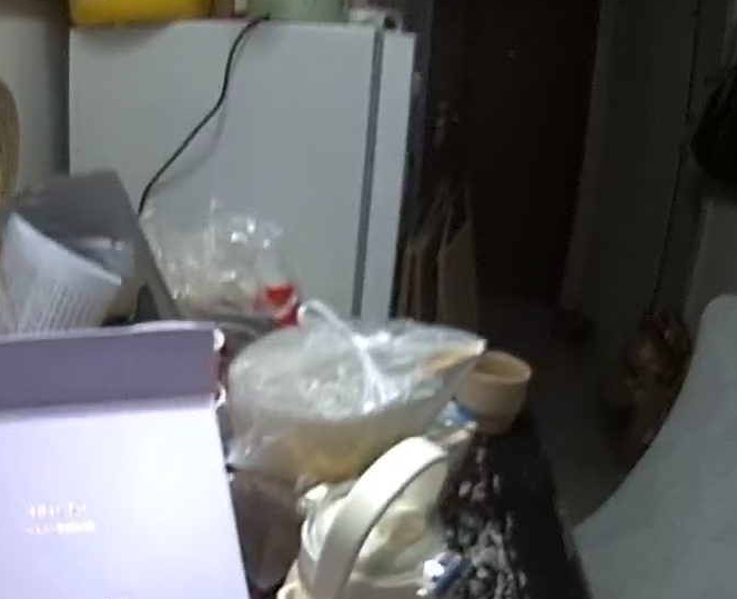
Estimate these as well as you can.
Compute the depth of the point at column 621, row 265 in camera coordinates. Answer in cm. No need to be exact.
about 334 cm
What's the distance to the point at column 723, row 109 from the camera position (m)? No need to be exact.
about 1.93 m
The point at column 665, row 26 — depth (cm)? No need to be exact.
about 292 cm
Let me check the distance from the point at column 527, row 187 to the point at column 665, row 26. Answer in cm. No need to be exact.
about 124 cm
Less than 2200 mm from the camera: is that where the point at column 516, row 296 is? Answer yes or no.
no
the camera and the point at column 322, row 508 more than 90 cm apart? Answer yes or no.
no
